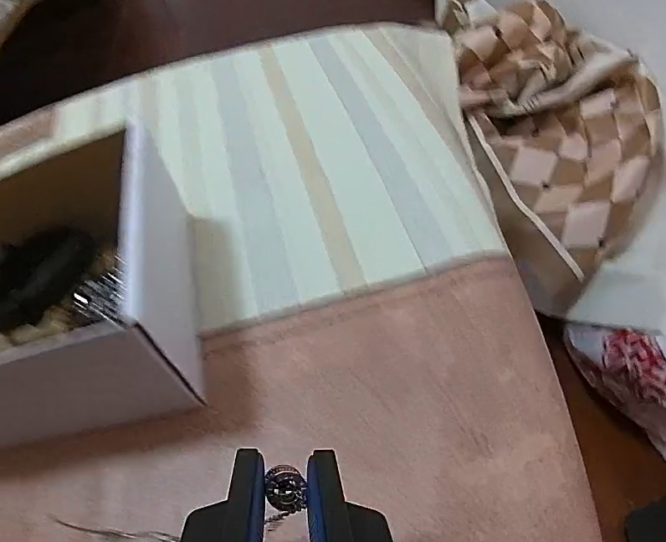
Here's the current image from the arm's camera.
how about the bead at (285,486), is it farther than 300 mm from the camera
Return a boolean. false
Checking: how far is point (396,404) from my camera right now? 201 mm.
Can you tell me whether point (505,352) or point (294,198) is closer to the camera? It's point (505,352).
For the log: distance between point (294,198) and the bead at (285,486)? The distance is about 182 mm.
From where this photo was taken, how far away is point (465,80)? Looks like 681 mm.
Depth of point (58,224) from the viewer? It's 255 mm away.
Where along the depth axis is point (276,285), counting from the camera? Somewhere near 244 mm.
